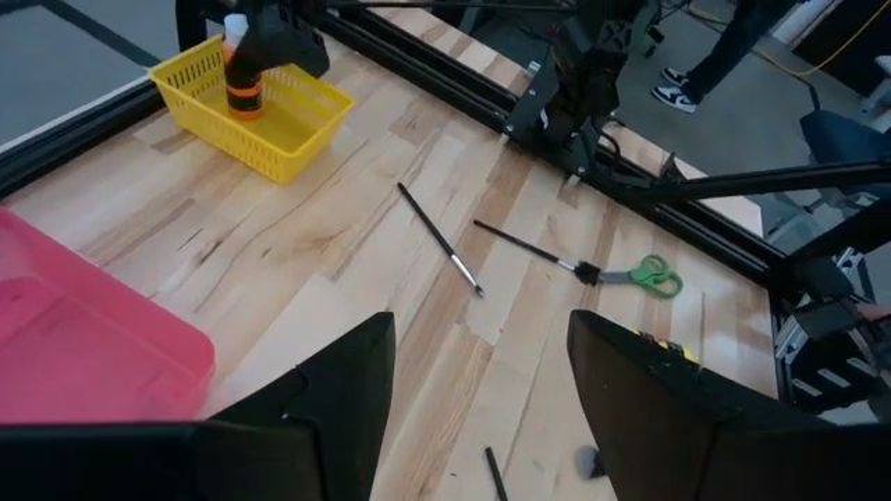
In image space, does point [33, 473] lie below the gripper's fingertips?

yes

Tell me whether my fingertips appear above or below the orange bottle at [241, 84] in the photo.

below

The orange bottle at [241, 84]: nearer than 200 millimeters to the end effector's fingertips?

no

